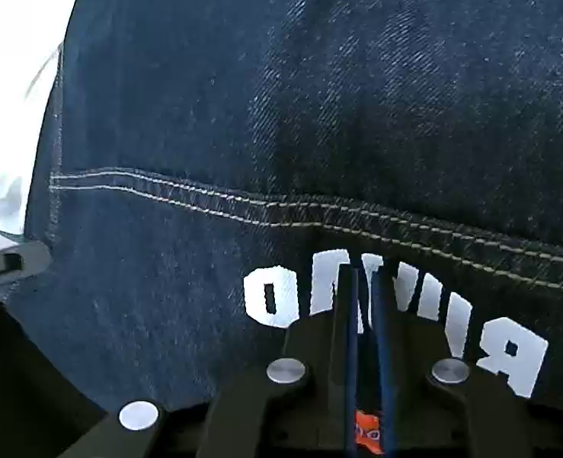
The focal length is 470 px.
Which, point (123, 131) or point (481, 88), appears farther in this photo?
point (123, 131)

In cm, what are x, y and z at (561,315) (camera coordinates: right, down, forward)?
(7.0, 2.5, 10.3)

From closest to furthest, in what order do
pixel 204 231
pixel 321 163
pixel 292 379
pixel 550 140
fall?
pixel 292 379 < pixel 550 140 < pixel 321 163 < pixel 204 231

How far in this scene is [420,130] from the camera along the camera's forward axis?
0.12m

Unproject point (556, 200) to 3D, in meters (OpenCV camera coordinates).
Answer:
(0.069, -0.005, 0.103)

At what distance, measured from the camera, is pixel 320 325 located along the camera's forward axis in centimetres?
9.8

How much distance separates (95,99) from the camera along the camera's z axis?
0.24 metres

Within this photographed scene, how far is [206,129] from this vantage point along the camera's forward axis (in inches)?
7.10

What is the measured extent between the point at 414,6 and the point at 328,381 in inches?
4.27

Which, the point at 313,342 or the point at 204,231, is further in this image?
the point at 204,231

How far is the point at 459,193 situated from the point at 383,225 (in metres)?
0.02

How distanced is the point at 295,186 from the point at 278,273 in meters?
0.03

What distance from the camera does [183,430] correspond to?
0.245 feet

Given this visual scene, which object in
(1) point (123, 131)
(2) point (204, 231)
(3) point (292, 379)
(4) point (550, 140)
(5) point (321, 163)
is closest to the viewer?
(3) point (292, 379)

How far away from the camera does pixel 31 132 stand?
367mm

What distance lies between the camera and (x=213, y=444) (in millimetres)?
66

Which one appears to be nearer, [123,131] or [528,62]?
[528,62]

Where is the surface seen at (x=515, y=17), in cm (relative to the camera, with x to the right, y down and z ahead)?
(6.3, -5.7, 10.7)

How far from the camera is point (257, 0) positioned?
0.16m

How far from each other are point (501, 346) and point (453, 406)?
0.167ft

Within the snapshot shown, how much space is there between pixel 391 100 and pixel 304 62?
0.117ft

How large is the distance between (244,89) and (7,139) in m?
0.33

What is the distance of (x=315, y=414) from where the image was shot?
76mm
